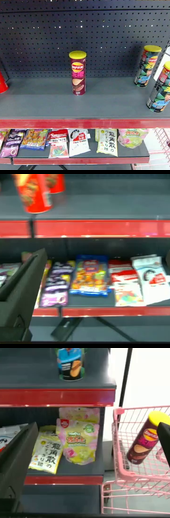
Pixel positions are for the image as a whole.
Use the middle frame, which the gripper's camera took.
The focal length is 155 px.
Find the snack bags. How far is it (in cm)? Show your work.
Location: (89, 275)
Endpoints: (74, 274), (108, 277)
Span in the image = √((108 - 74)² + (277 - 274)²) = 34 px
True span ≈ 16.0 cm
Distance = focal length × true span / span in the image = 155 × 16.0 / 34 = 72.9 cm
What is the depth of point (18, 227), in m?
0.366
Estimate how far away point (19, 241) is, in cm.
79.3
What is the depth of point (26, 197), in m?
0.358
